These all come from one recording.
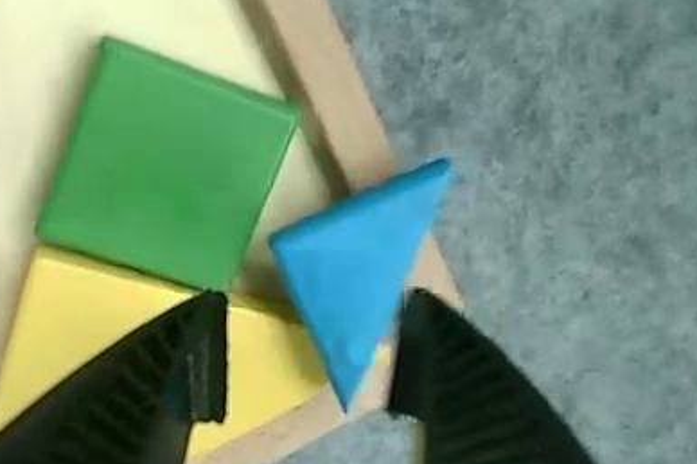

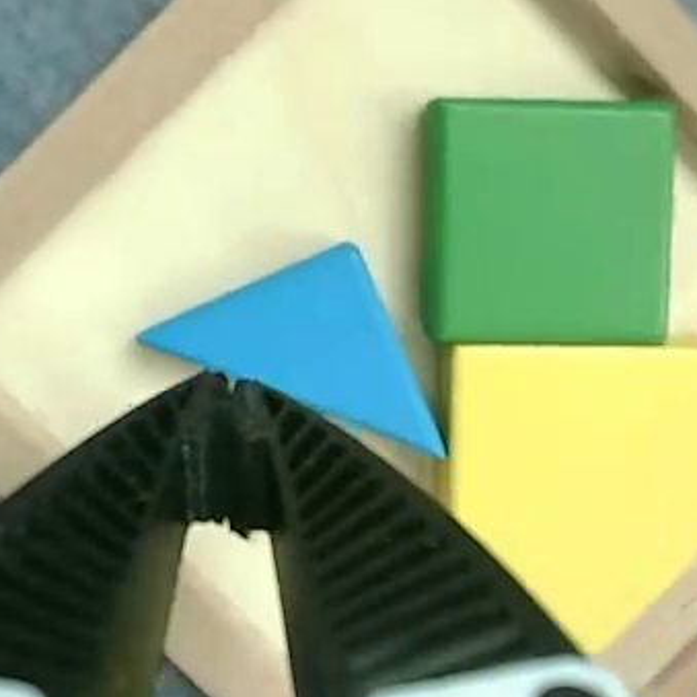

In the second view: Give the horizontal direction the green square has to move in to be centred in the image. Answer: left
